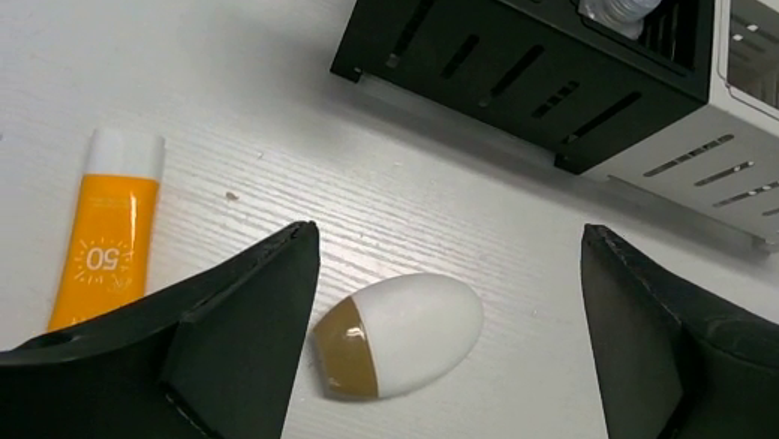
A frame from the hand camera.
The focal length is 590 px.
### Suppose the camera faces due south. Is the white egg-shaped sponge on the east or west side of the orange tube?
West.

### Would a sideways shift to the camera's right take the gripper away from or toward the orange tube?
Away from.

